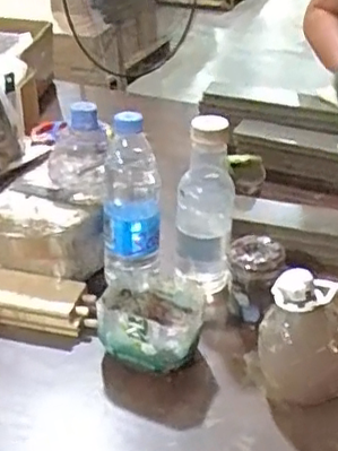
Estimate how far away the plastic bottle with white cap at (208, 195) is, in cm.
74.6
